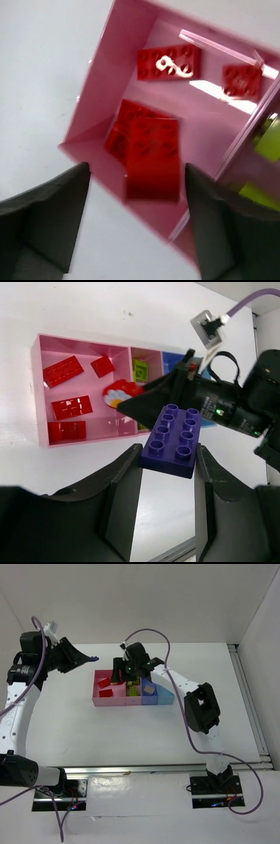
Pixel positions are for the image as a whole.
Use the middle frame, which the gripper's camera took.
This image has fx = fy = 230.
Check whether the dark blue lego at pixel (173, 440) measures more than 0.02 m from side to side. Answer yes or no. yes
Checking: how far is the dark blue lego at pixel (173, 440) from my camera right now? 146 mm
